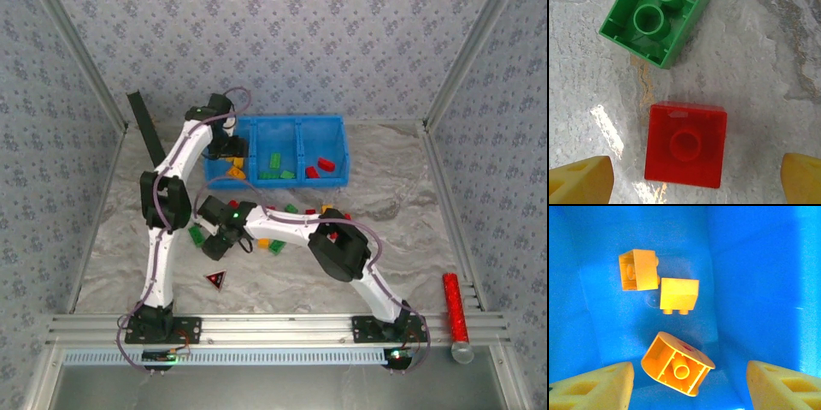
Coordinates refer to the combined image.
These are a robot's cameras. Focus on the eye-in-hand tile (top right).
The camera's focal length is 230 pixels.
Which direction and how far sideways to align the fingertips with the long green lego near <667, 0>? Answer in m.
0.012 to the left

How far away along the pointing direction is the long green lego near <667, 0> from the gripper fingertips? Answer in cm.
3.3

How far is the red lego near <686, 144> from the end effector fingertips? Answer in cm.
1.0

